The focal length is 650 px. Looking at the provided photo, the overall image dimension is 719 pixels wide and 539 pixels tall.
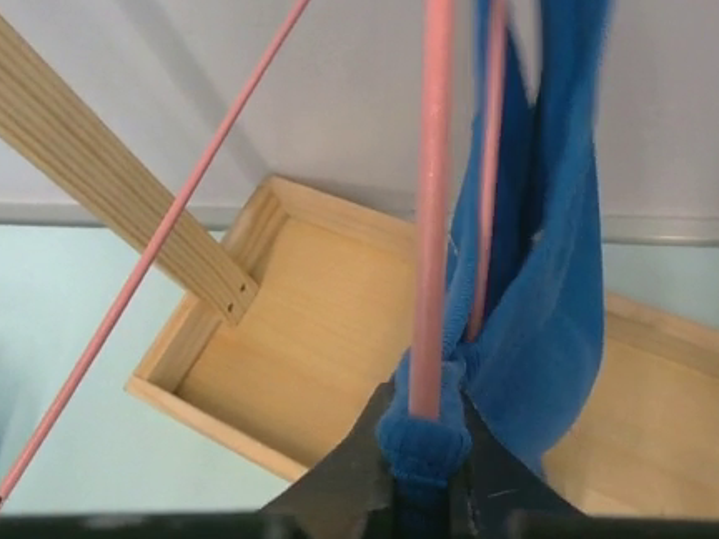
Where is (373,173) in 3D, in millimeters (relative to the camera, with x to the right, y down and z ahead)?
(14, -87, 607)

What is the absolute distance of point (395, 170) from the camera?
1.952ft

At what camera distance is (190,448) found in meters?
0.584

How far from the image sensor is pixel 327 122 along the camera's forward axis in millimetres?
554

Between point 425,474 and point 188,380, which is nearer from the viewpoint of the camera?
point 425,474

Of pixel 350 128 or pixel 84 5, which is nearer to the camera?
pixel 84 5

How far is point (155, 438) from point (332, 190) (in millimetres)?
282

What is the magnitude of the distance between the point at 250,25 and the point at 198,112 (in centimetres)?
12.3

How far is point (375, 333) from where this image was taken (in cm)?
58.1

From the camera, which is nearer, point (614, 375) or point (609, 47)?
point (609, 47)

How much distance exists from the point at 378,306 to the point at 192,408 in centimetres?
18.1

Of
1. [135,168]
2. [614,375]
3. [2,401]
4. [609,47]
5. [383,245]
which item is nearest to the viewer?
[609,47]

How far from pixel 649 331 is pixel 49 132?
43.1 cm

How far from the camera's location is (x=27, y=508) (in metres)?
0.600

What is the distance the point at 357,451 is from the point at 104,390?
0.595 m

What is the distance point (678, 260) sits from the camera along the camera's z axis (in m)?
0.546

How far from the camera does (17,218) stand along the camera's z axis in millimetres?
784

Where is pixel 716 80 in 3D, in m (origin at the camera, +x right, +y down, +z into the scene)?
(0.242, -0.129, 0.426)

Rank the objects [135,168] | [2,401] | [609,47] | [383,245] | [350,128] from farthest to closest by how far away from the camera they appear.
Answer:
1. [2,401]
2. [383,245]
3. [350,128]
4. [135,168]
5. [609,47]

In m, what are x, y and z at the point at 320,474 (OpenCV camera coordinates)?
(-0.005, 0.029, 0.092)

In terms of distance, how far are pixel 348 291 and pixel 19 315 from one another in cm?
36.1

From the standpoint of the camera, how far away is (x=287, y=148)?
60.0 cm

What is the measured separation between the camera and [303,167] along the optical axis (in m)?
0.619
